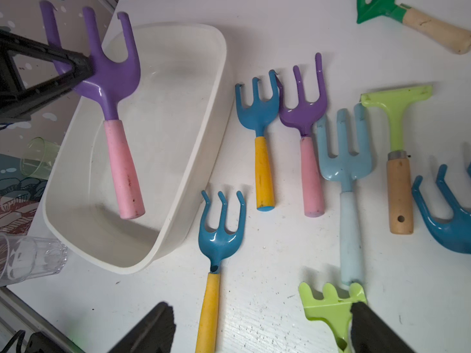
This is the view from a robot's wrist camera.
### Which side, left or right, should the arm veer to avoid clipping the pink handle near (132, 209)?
right

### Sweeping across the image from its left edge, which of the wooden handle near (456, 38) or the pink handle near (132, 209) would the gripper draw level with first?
the pink handle

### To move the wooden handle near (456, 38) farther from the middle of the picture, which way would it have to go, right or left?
right

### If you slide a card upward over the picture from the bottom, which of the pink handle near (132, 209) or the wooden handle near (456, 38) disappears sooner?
the pink handle

